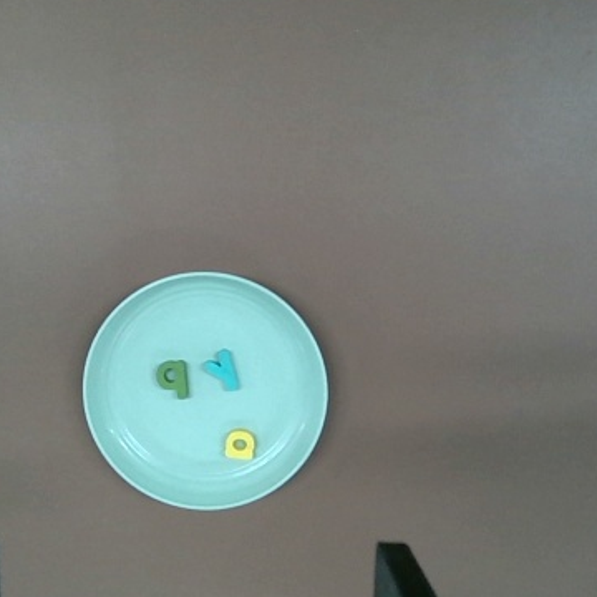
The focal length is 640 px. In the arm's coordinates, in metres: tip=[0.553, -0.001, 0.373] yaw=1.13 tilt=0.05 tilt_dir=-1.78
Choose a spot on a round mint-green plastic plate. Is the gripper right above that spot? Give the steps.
Round mint-green plastic plate: at (158, 436)
Going straight down, the gripper lands at: (237, 337)
Gap right in the image ≈ -0.069 m
Gap up in the image ≈ -0.086 m
Image right, in the arm's axes = (cos(yaw), sin(yaw)) = (cos(1.13), sin(1.13)) = (0.427, 0.904)
Image up, in the arm's axes = (-sin(yaw), cos(yaw)) = (-0.904, 0.427)
Move = gap right × image right + gap up × image up = -0.069 × (0.427, 0.904) + (-0.086) × (-0.904, 0.427) = (0.048, -0.099) m
Goal = tip + move = (0.553, -0.001) + (0.048, -0.099) = (0.601, -0.100) m
Length of the move = √(0.048² + (-0.099)²) = 0.110 m
Lined up (within 0.02 m)? 0.110 ≥ 0.02, so no
